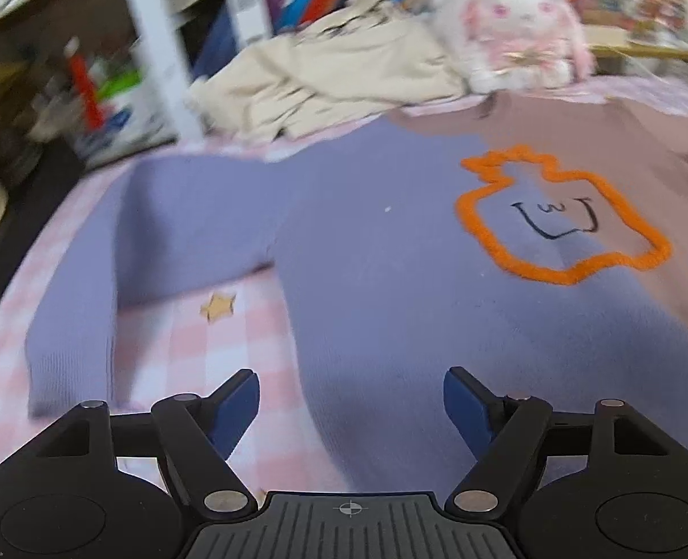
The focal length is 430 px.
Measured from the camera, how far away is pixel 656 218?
0.839ft

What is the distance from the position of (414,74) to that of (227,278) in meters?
0.349

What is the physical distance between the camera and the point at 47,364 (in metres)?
0.225

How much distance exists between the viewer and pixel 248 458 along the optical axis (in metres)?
0.192

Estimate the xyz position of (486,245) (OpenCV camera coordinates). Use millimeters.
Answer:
(91, -21, 261)

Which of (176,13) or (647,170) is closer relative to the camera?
(647,170)

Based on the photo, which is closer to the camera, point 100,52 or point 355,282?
point 355,282

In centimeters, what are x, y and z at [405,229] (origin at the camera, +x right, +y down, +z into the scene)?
(4.2, -3.4, 28.7)

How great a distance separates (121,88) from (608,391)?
0.662 meters

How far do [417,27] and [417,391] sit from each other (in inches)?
18.76

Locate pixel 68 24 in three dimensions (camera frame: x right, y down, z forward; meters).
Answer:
(-0.544, -0.494, 0.592)

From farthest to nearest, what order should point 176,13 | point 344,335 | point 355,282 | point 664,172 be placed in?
point 176,13, point 664,172, point 355,282, point 344,335

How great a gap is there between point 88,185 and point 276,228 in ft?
1.203

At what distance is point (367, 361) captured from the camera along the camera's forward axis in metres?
0.213

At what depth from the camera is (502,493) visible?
0.200 ft

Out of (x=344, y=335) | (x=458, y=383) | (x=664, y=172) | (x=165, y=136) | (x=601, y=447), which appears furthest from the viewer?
(x=165, y=136)

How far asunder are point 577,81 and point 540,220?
38.6 centimetres

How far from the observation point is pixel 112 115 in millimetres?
531

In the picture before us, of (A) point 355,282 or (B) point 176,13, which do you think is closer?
(A) point 355,282

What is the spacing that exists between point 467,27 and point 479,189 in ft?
0.915

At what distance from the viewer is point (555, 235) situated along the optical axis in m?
0.258

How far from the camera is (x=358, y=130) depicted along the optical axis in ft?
1.356

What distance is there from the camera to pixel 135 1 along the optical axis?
15.36 inches
